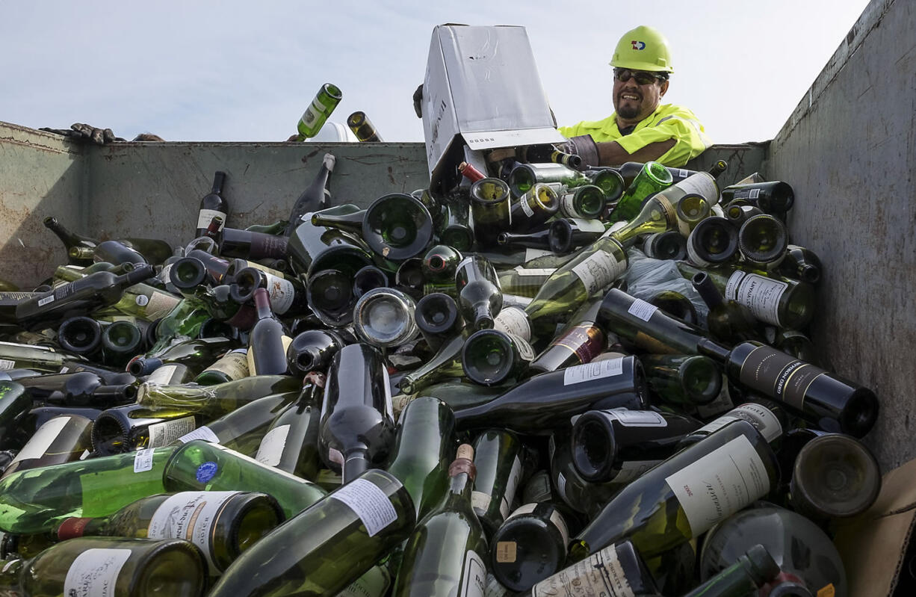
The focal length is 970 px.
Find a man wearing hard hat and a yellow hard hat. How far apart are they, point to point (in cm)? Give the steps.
Man wearing hard hat: at (639, 110), depth ≈ 432.3 cm
Yellow hard hat: at (643, 51), depth ≈ 426.8 cm
Gap across the image ≈ 25.1 cm
Depth gap = 432.3 − 426.8 = 5.5 cm
Total distance = √(gap across the image² + depth gap²) = √(25.1² + 5.5²) = 25.7 cm
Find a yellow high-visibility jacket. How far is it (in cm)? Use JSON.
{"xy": [651, 133], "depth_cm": 383.2}
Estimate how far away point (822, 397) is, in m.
2.050
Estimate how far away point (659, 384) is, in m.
2.300
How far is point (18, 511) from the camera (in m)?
2.080
